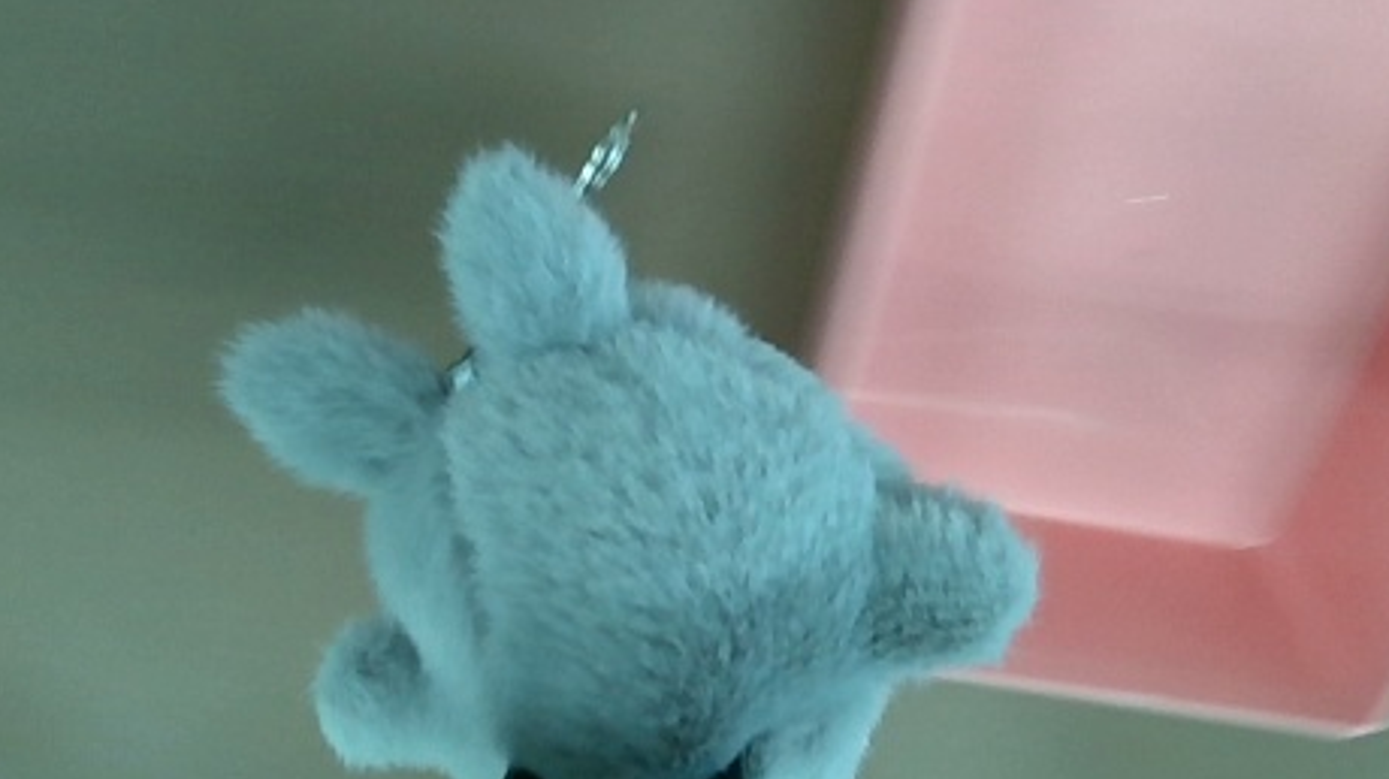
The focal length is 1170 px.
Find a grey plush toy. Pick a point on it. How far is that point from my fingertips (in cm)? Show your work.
Where the fingertips would meet: pixel (636, 738), depth ≈ 16.4 cm
Grey plush toy: pixel (635, 551), depth ≈ 11.6 cm
Ahead = object depth − fingertip depth = 11.6 − 16.4 = -4.8 cm
Right of the fingertips ≈ 0.3 cm
Down from the fingertips ≈ -3.6 cm
Straight-line distance = √(ahead² + right² + down²) = √((-4.8)² + 0.3² + (-3.6)²) = 6.0 cm
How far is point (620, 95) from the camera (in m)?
0.432
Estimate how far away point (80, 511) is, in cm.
53.0
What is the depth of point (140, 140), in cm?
44.6
